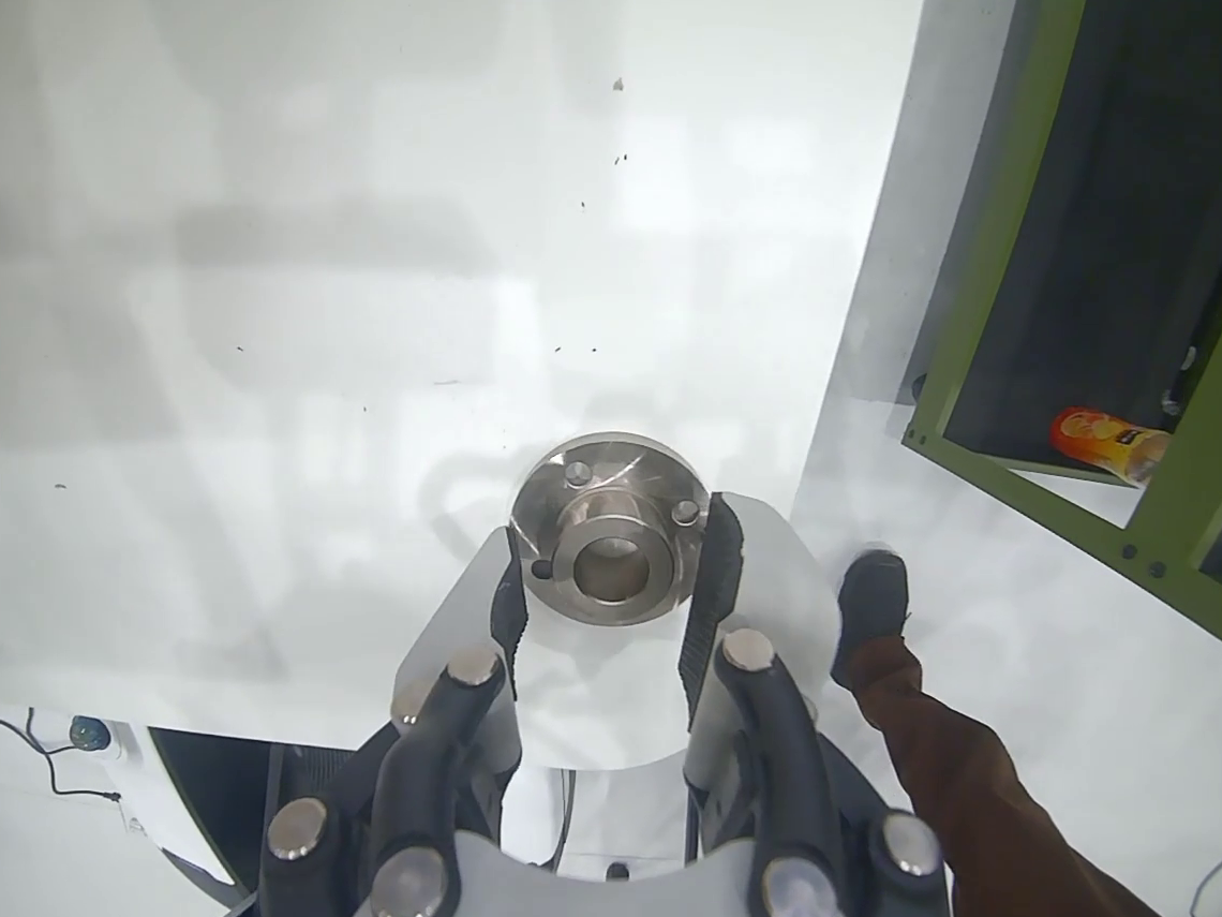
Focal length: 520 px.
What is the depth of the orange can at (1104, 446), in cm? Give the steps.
Real size ≈ 6.2 cm
Edge pixels: (1095, 466), (1117, 418)
Apparent size = √((1117 - 1095)² + (466 - 418)²) = 53 px
Distance from the camera = focal length × real size / apparent size = 520 × 6.2 / 53 = 60.8 cm
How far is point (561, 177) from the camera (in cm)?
10.9
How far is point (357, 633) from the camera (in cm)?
16.3
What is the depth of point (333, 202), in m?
0.111
